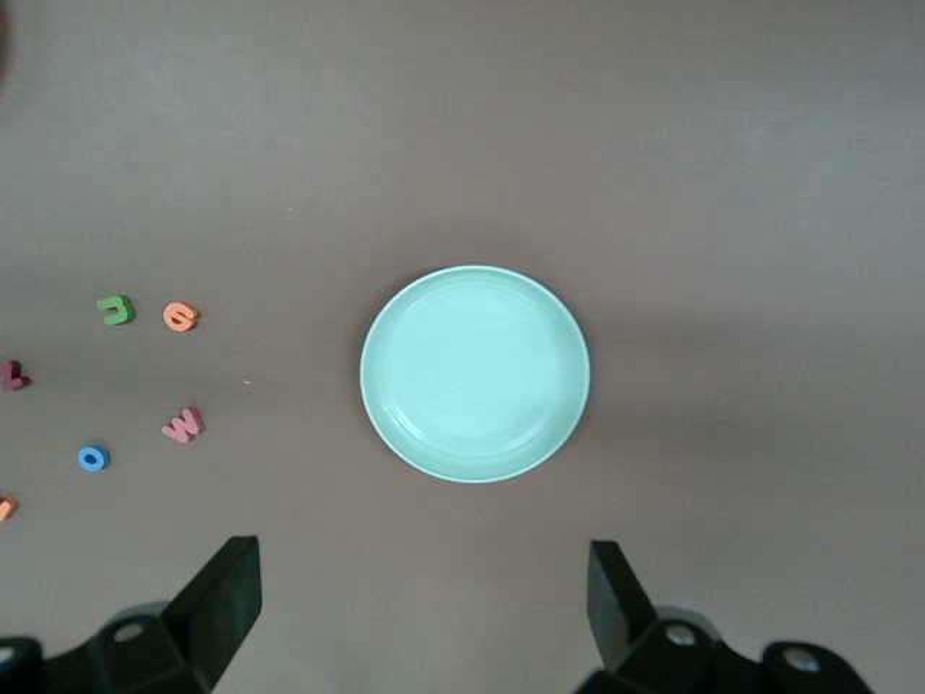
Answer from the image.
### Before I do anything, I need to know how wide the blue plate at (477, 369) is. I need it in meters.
0.20 meters

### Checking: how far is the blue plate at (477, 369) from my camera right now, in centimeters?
50 centimeters

